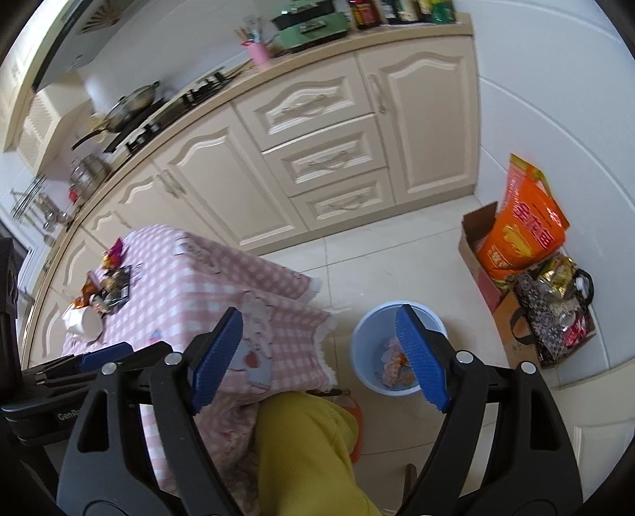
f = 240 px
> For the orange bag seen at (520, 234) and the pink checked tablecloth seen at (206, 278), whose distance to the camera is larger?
The more distant is the orange bag.
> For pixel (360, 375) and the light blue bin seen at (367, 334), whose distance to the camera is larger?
The more distant is the light blue bin seen at (367, 334).
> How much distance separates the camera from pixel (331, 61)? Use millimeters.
It's about 563 millimeters away.
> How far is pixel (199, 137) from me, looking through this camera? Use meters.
Approximately 0.711 meters.
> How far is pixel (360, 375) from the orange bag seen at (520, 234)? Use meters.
My estimate is 0.606 meters.
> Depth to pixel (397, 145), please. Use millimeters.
Roughly 793 millimeters.
